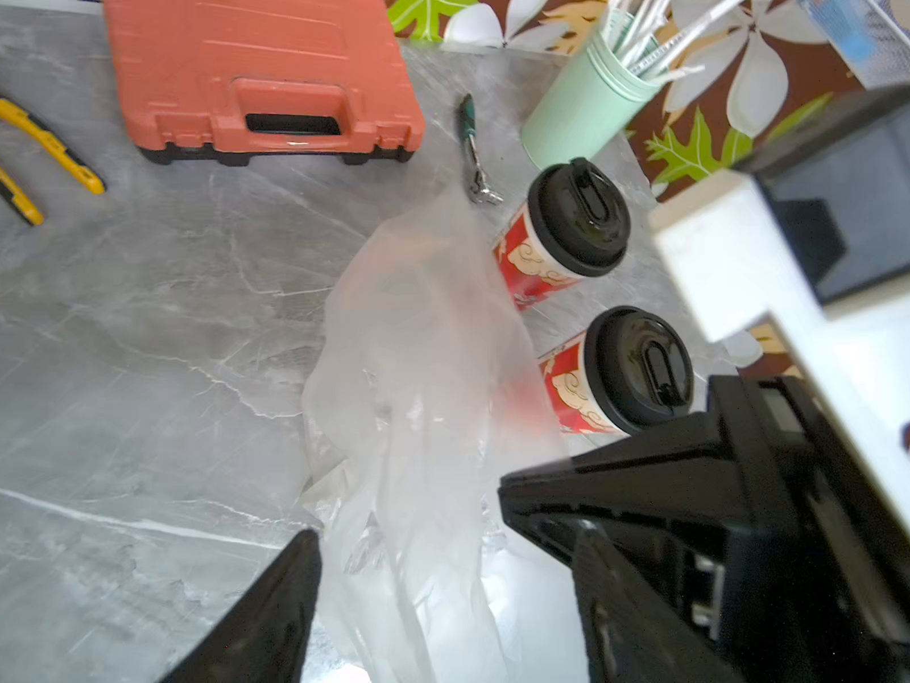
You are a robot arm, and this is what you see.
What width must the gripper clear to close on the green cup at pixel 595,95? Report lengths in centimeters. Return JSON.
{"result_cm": 9.9}
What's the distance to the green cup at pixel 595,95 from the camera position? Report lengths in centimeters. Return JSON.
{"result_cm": 44.8}
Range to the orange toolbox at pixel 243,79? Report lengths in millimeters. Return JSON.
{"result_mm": 340}
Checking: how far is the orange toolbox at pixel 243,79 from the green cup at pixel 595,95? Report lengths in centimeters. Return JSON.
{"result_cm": 37.5}
